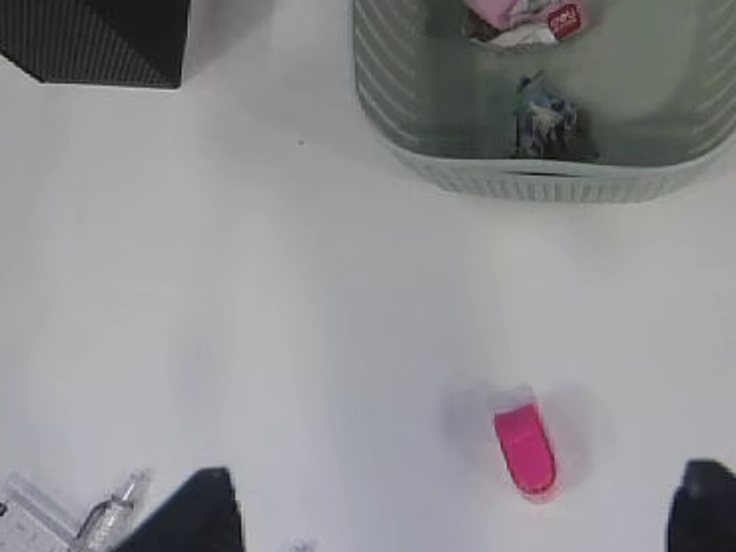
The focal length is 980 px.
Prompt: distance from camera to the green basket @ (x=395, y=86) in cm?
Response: around 42.8 cm

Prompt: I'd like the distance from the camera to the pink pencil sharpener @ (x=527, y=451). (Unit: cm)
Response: around 38.3 cm

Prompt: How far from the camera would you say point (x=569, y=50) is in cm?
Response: around 44.5 cm

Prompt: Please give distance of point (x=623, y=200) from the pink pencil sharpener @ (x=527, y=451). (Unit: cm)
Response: around 11.5 cm

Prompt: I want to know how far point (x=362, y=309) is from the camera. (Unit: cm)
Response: around 44.2 cm

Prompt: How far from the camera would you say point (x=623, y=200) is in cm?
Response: around 41.0 cm

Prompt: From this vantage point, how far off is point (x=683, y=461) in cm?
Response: around 40.1 cm

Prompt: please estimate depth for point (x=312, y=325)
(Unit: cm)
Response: around 44.6 cm

